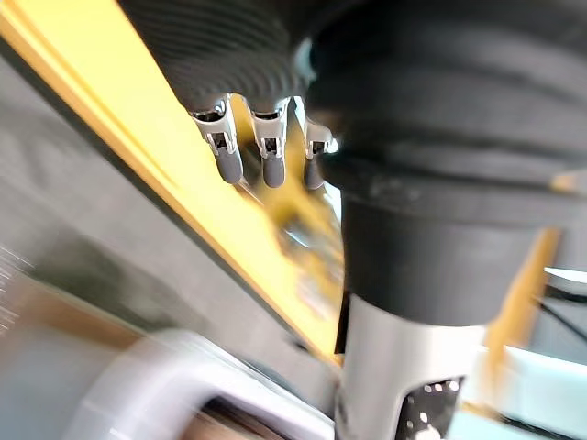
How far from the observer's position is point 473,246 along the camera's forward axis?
0.056 metres

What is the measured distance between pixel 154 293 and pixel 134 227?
7.23 inches

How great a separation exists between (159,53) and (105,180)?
24.73 inches

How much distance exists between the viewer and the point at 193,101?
0.095 m

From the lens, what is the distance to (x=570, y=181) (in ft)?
0.188

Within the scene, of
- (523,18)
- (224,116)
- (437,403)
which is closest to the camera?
(523,18)

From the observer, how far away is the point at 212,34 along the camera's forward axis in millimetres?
65

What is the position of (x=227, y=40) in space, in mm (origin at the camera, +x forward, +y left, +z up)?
(66, 18, 45)

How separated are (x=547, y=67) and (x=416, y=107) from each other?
0.074 ft

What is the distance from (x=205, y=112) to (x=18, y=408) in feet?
0.701

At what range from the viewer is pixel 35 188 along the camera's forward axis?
0.479 metres

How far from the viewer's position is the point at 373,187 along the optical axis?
2.28 inches

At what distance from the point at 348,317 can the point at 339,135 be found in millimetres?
47

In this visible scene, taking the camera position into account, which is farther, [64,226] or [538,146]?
[64,226]

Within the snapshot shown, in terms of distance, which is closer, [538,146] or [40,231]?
[538,146]

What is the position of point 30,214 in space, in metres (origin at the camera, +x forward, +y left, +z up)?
(0.479, 0.476, 0.026)

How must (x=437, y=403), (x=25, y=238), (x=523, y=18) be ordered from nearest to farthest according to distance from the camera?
(x=523, y=18) < (x=437, y=403) < (x=25, y=238)

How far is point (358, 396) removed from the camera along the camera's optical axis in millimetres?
74

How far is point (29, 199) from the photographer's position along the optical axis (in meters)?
0.475

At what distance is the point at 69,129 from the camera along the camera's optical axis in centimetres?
50.9

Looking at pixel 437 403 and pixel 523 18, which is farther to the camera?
pixel 437 403

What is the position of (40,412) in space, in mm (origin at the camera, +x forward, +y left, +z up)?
(157, 152, -106)

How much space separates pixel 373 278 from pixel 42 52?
1.563 feet
